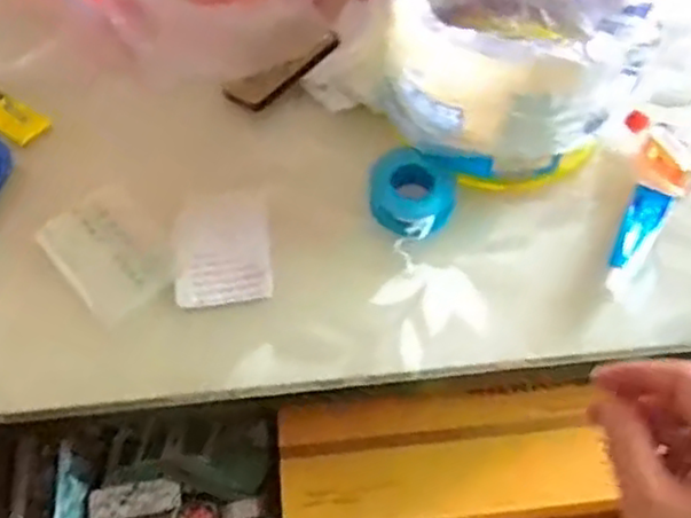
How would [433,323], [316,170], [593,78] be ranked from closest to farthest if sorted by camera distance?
1. [593,78]
2. [433,323]
3. [316,170]

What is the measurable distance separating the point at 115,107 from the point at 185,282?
0.139m

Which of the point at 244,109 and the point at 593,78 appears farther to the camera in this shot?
the point at 244,109

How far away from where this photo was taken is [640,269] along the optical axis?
449 mm

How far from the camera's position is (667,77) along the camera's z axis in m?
0.537

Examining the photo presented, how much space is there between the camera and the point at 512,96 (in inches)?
16.50

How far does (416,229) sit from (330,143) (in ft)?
0.288

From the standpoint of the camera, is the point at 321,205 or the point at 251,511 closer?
the point at 321,205

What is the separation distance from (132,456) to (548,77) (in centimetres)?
43.7

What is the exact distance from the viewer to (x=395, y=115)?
488mm

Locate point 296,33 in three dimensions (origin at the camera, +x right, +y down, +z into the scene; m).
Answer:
(-0.034, -0.154, 0.549)

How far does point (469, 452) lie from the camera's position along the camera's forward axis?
588 mm

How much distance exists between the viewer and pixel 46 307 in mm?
461

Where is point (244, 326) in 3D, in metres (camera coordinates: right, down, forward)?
(-0.057, 0.038, 0.456)

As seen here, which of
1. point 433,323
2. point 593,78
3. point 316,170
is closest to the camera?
point 593,78

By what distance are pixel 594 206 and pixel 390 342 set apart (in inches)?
6.14

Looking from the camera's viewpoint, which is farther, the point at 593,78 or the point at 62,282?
the point at 62,282

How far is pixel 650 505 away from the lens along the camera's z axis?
0.997ft

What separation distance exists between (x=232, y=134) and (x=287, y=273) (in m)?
0.108

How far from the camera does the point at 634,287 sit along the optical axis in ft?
1.477

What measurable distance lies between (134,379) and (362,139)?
0.676 feet

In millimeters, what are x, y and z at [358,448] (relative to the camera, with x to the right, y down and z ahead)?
(9, 138, 581)

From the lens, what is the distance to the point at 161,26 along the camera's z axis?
53.2 cm
